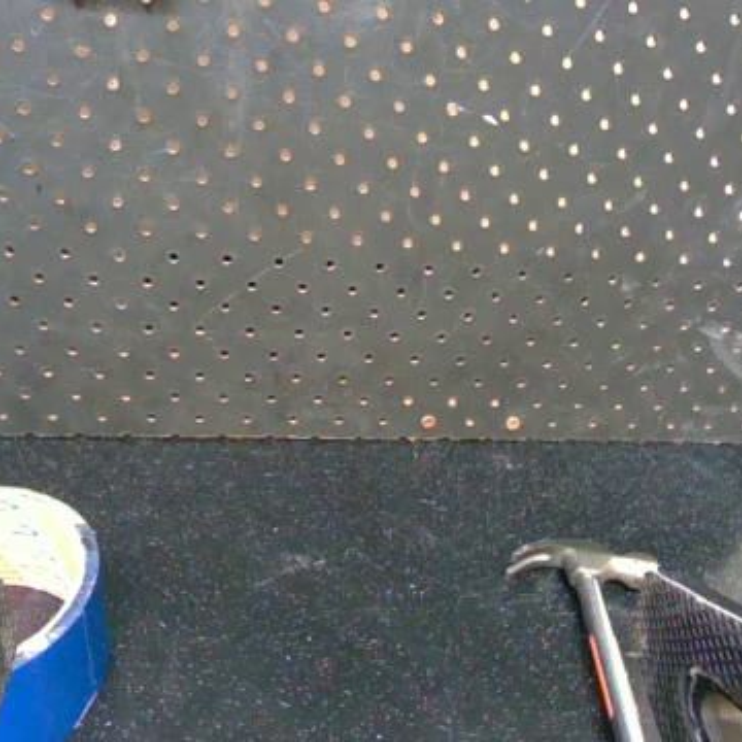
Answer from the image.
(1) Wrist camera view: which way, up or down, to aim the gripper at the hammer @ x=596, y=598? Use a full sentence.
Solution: From the wrist cam's viewpoint, getting the tool on the hammer @ x=596, y=598 means going down.
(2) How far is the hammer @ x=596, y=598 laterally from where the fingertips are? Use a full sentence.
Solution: The left/right displacement of the hammer @ x=596, y=598 relative to the tool tip is 11.3 cm to the right.
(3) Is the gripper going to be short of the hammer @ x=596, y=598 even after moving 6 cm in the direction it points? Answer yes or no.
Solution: yes
